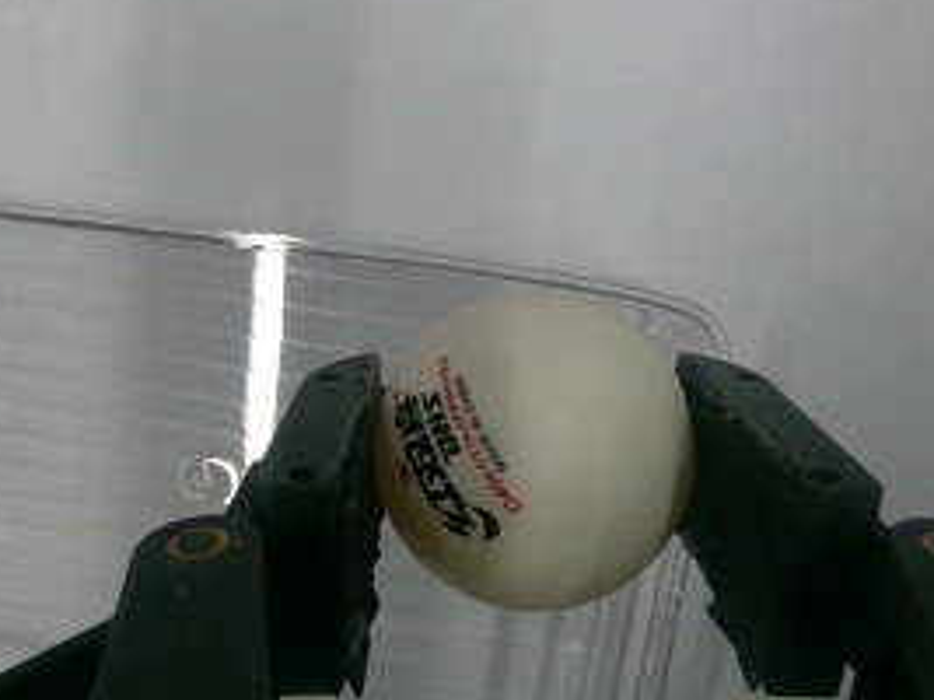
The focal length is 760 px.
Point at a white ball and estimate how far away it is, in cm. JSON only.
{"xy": [536, 432], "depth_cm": 7.5}
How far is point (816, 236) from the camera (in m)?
0.206
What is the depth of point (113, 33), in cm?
21.7
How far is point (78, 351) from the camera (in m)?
0.240
